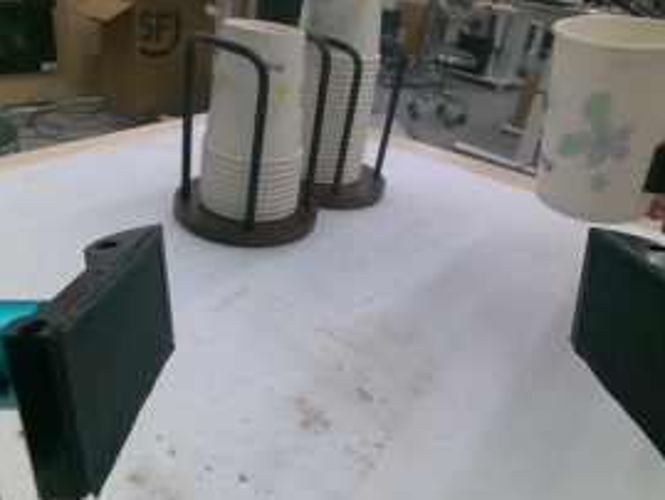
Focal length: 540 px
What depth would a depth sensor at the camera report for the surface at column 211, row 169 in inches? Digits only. 14.5
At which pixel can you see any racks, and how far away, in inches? column 250, row 209, 14.2 inches
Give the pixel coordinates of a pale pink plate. No pale pink plate in view.
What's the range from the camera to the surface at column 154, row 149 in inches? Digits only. 19.9
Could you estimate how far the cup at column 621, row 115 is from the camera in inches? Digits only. 8.8
